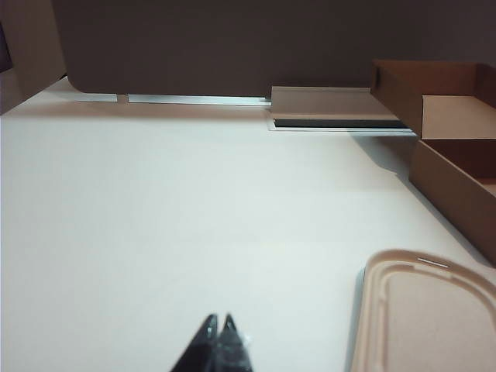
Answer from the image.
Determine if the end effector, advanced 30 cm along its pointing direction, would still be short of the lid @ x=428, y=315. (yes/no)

no

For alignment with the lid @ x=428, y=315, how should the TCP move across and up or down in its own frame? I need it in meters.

right 0.150, down 0.153

